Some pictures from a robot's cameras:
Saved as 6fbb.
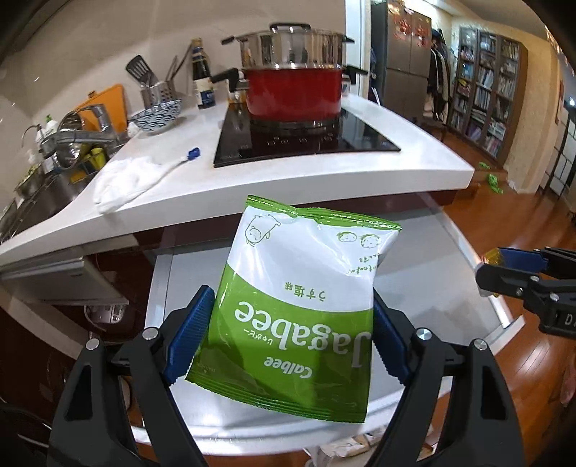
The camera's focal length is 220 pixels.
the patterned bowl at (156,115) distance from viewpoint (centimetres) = 42.1
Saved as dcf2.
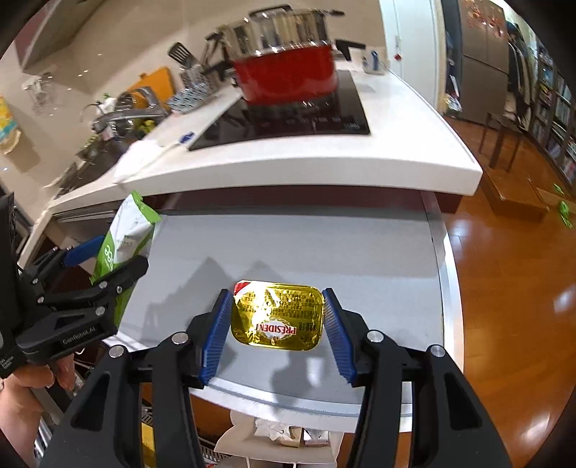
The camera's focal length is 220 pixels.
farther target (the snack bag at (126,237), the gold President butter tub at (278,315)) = snack bag
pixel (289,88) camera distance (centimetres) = 31.2
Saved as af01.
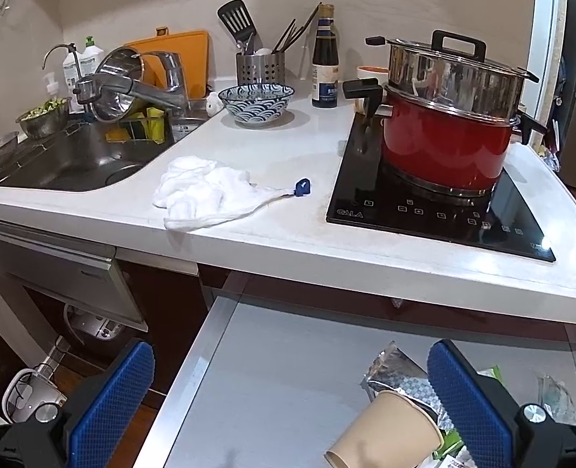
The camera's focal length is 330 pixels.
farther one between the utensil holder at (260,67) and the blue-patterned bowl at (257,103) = utensil holder
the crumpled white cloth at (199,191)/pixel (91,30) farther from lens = pixel (91,30)
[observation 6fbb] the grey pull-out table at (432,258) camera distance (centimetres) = 31.0
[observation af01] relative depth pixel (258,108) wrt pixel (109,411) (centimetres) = 51.9
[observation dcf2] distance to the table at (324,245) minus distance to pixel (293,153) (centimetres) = 5.6
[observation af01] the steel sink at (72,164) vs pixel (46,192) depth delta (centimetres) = 47.8
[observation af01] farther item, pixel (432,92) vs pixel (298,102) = pixel (298,102)
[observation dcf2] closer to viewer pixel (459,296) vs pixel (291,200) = pixel (459,296)
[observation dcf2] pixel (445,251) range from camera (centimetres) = 25.4
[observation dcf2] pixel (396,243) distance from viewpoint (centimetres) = 28.7
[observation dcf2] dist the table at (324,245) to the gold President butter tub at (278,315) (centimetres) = 21.9
